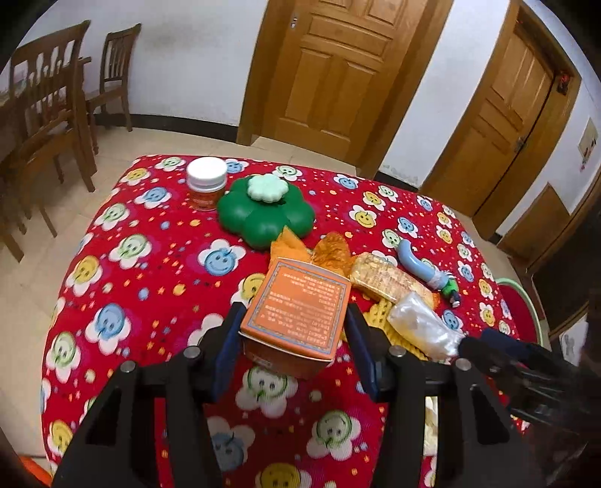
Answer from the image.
range to the red flowered tablecloth at column 150, row 270 - 16.0 centimeters
relative depth the white-lidded jar at column 206, row 184 wrt the orange carton at column 298, row 313 - 9.2 centimeters
the green flower-shaped box at column 266, row 212 camera range - 20.4 centimeters
measured distance the white-lidded jar at column 206, row 184 to the red flowered tablecloth at column 150, row 270 - 9.3 centimeters
pixel column 248, row 179 depth (from camera) - 23.5 centimeters
